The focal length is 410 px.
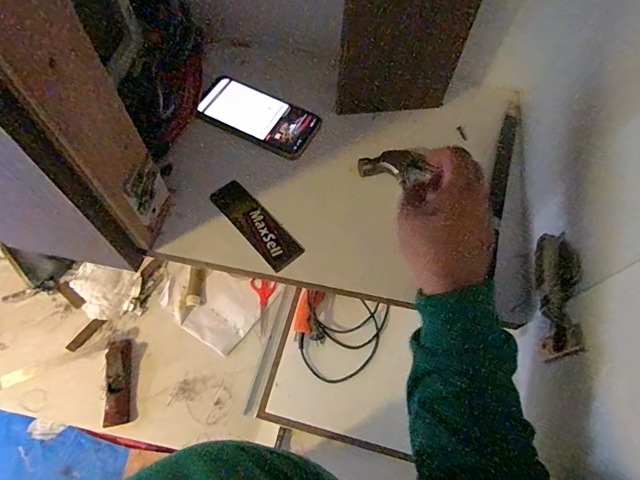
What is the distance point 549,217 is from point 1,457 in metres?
2.203

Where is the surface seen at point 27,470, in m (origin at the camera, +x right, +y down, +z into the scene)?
(-1.200, 0.944, 1.693)

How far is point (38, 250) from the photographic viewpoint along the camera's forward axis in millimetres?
1033

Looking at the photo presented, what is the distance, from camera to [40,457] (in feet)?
5.610

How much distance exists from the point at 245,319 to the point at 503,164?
29.03 inches

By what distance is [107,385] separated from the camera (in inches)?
38.24

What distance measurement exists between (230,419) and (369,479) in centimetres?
35.0

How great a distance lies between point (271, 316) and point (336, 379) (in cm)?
22.5

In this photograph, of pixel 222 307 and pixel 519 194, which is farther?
pixel 222 307

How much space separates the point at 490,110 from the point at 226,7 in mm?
375

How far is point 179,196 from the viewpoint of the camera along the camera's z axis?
0.496 metres

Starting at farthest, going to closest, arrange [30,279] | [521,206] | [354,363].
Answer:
[30,279] > [354,363] > [521,206]

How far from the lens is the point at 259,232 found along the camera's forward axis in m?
0.492

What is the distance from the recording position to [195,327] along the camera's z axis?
103.9 centimetres

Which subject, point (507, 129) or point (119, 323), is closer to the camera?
point (507, 129)

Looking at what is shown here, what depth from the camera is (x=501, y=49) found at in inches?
22.10

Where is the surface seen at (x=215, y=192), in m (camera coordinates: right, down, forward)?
(-0.131, -0.059, 0.513)

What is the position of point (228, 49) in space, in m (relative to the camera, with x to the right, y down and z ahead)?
(-0.122, -0.254, 0.551)

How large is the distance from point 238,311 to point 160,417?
0.297m

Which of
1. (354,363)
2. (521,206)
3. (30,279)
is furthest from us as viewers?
(30,279)

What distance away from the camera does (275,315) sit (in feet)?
3.398

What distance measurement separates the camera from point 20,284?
104.8 centimetres

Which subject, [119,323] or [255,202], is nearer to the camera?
[255,202]
